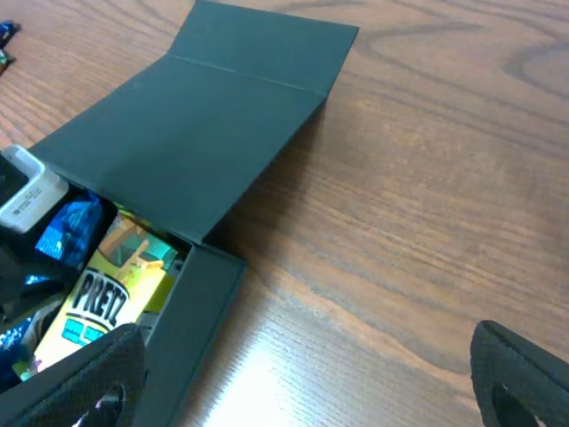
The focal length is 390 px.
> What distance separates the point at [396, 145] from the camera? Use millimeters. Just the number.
318
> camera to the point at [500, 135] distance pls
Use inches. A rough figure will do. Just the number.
11
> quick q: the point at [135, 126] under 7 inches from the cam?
no
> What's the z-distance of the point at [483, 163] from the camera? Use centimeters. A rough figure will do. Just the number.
29
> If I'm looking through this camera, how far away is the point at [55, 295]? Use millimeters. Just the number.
306
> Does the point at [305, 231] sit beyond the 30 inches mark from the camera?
no
